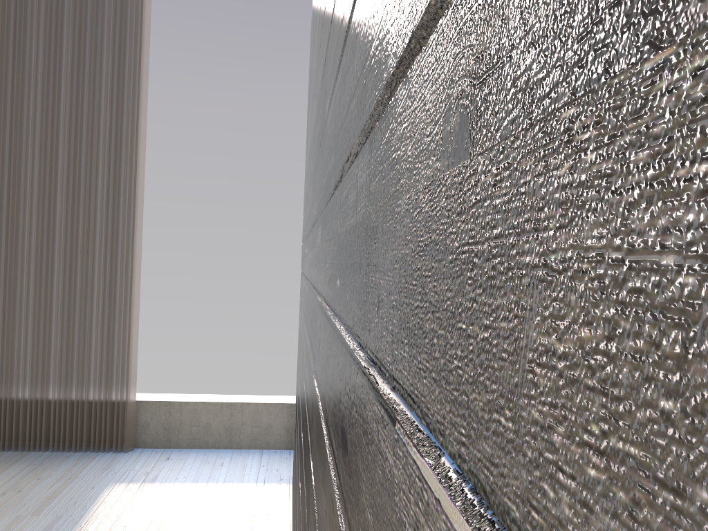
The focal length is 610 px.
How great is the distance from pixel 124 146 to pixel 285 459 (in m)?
1.87

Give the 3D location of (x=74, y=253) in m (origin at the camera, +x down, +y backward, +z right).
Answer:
(-0.06, -3.22, -1.47)

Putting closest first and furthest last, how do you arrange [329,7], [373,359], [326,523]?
1. [373,359]
2. [326,523]
3. [329,7]

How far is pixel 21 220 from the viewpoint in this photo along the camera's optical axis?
3.20 metres

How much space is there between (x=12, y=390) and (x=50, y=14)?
6.49 feet

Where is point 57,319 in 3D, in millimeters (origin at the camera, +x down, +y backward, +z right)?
(285, -3215, -1557)

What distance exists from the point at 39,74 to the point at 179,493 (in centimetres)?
225

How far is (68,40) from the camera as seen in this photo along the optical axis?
10.5 feet

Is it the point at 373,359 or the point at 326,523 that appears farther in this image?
the point at 326,523

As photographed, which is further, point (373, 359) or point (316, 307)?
point (316, 307)

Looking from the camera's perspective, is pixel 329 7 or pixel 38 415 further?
pixel 38 415

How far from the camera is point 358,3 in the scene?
44 centimetres

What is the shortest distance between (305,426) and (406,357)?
3.70ft

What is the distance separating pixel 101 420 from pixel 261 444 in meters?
0.86

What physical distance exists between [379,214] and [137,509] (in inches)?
104

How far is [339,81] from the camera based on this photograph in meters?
0.62

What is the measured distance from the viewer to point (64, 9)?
127 inches

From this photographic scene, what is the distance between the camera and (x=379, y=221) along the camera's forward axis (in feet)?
0.94

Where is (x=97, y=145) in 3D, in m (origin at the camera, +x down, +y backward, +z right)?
(-0.63, -3.23, -1.35)

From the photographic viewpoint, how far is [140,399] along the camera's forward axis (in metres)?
3.37

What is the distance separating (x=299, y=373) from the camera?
2.16 m

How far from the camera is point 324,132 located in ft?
3.03

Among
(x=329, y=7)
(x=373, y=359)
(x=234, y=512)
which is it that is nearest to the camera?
(x=373, y=359)
